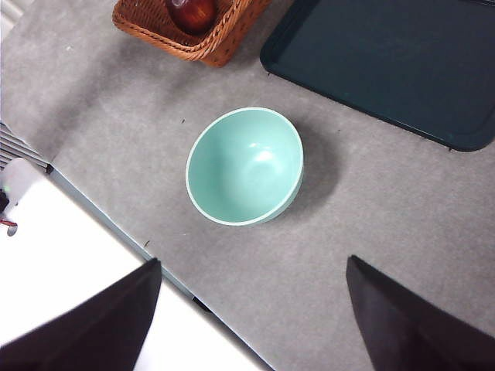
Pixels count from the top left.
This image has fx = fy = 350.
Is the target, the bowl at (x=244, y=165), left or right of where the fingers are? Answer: left
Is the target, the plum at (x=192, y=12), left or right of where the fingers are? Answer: left
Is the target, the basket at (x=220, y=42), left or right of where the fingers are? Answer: left
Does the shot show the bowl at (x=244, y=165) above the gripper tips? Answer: yes
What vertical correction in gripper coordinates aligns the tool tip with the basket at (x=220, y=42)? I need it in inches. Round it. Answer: up by 3 in
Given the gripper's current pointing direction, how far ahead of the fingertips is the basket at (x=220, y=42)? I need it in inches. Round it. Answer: about 13 in
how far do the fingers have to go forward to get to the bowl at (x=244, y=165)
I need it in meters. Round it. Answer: about 0.26 m
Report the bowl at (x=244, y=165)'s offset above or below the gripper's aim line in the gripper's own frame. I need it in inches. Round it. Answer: down by 2 in
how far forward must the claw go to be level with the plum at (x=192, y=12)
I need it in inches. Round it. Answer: about 15 in
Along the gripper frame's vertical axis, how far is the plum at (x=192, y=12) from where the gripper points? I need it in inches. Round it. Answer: up by 5 in
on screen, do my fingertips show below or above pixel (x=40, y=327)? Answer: above
